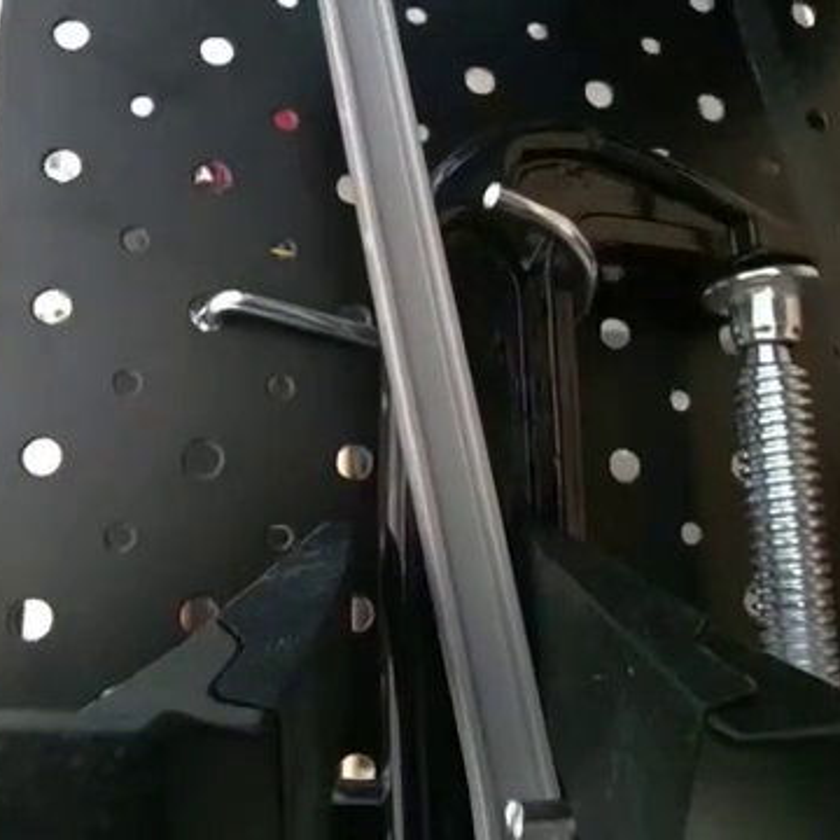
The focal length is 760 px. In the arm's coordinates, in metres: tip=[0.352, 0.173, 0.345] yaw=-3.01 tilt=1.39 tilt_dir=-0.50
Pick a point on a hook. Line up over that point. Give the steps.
Hook: at (285, 316)
Where the gripper would land: (451, 558)
Offset right in the image ~ -0.013 m
Offset up in the image ~ 0.041 m
Image right, in the arm's axes = (cos(yaw), sin(yaw)) = (cos(-3.01), sin(-3.01)) = (-0.991, -0.131)
Image up, in the arm's axes = (-sin(yaw), cos(yaw)) = (0.131, -0.991)
Move = offset right * image right + offset up * image up = -0.013 * (-0.991, -0.131) + 0.041 * (0.131, -0.991) = (0.018, -0.039) m
Goal = tip + move = (0.352, 0.173) + (0.018, -0.039) = (0.370, 0.134) m
Distance to move = sqrt(0.018**2 + (-0.039)**2) = 0.043 m
Lined up already (within 0.02 m)? 0.043 >= 0.02, so no
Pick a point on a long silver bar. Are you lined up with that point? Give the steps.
Long silver bar: at (411, 397)
Where the gripper would land: (451, 558)
Offset right in the image ~ 0.012 m, ignoring height (the point only appears left of the landing spot because of the viewpoint)
Offset up in the image ~ 0.020 m
Image right, in the arm's axes = (cos(yaw), sin(yaw)) = (cos(-3.01), sin(-3.01)) = (-0.991, -0.131)
Image up, in the arm's axes = (-sin(yaw), cos(yaw)) = (0.131, -0.991)
Move = offset right * image right + offset up * image up = 0.012 * (-0.991, -0.131) + 0.020 * (0.131, -0.991) = (-0.009, -0.021) m
Goal = tip + move = (0.352, 0.173) + (-0.009, -0.021) = (0.343, 0.152) m
Distance to move = sqrt((-0.009)**2 + (-0.021)**2) = 0.023 m
Lined up (within 0.02 m)? 0.023 >= 0.02, so no
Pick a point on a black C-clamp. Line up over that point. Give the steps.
Black C-clamp: at (624, 192)
Where the gripper would land: (451, 558)
Offset right in the image ~ 0.000 m
Offset up in the image ~ 0.064 m
Image right, in the arm's axes = (cos(yaw), sin(yaw)) = (cos(-3.01), sin(-3.01)) = (-0.991, -0.131)
Image up, in the arm's axes = (-sin(yaw), cos(yaw)) = (0.131, -0.991)
Move = offset right * image right + offset up * image up = 0.000 * (-0.991, -0.131) + 0.064 * (0.131, -0.991) = (0.008, -0.063) m
Goal = tip + move = (0.352, 0.173) + (0.008, -0.063) = (0.360, 0.110) m
Distance to move = sqrt(0.008**2 + (-0.063)**2) = 0.064 m
Lined up already (within 0.02 m)? 0.064 >= 0.02, so no
